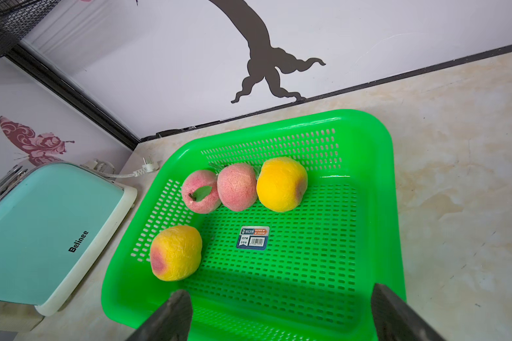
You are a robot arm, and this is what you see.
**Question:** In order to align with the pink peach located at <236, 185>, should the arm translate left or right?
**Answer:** left

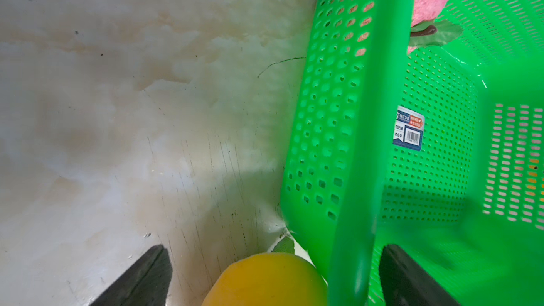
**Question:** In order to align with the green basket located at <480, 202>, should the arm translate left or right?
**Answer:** right

